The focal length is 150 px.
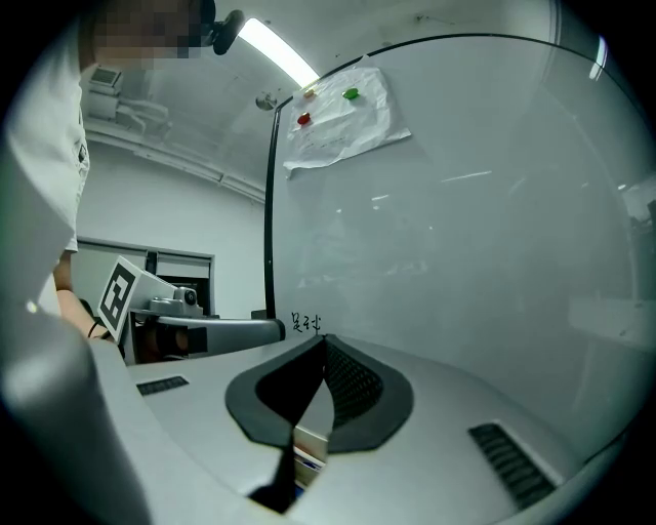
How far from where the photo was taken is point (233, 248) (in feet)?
6.851

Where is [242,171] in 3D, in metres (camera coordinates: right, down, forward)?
(-1.587, -1.630, 2.448)

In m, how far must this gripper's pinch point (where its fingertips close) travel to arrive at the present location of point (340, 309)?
0.068

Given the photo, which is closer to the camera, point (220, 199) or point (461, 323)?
point (461, 323)

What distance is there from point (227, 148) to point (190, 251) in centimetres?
174.1

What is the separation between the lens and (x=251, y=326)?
0.109 m

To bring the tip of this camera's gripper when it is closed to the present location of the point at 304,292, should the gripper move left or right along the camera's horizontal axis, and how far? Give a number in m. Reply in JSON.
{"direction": "left", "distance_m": 0.023}

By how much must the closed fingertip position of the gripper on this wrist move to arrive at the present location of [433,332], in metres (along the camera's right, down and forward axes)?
(0.104, 0.015, 0.013)

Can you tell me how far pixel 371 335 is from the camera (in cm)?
14.9

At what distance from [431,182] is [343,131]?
0.501ft

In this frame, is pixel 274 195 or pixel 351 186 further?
pixel 274 195

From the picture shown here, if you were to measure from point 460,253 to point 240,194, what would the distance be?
292.0 cm

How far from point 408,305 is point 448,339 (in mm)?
51

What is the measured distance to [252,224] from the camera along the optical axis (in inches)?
95.78

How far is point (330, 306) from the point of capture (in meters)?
0.178

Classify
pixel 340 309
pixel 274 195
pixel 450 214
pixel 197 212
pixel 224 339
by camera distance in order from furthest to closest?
1. pixel 197 212
2. pixel 274 195
3. pixel 340 309
4. pixel 450 214
5. pixel 224 339

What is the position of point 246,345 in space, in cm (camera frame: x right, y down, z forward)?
(-6.4, 6.8, 10.6)

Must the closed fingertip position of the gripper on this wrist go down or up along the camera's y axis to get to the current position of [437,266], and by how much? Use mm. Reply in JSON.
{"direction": "up", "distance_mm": 47}

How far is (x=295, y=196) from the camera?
0.229 m

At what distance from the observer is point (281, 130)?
28.7 centimetres

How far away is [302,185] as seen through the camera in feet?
0.734

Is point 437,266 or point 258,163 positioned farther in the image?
point 258,163

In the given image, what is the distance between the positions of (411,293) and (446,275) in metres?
0.036

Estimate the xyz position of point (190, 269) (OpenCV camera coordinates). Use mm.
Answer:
(-1861, 134, 1689)

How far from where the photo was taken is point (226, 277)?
1.917 meters

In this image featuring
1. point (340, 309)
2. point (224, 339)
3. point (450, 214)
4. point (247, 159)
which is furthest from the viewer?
point (247, 159)

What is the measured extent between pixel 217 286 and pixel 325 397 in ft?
7.192
